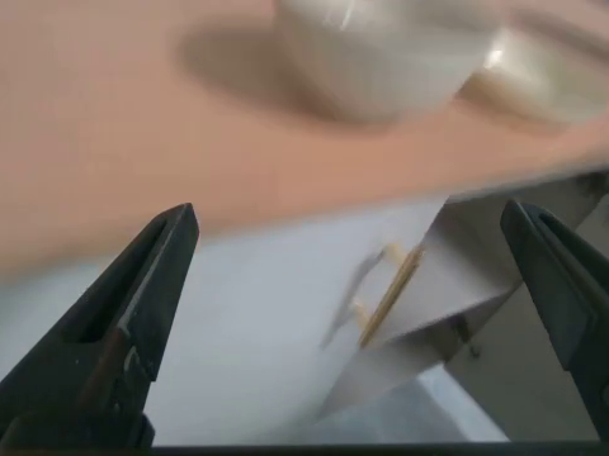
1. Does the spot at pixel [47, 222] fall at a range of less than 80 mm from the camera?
Nope.
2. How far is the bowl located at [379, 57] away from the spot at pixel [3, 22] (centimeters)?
My estimate is 21.8 cm.
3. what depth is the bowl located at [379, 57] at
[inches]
About 8.1 in from the camera.
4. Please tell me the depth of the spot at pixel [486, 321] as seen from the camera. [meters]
Roughly 0.783 m.
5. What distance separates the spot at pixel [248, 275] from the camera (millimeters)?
271 mm, roughly.
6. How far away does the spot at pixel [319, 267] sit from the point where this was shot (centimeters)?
Depth: 30.7 cm.
